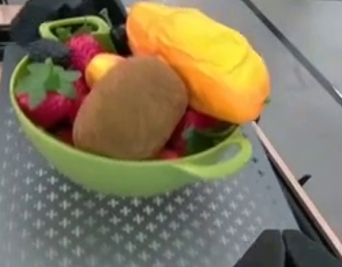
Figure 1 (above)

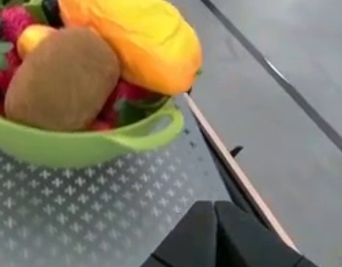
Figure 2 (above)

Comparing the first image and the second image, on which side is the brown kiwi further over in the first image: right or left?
Right
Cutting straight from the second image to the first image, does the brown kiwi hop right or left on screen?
Right
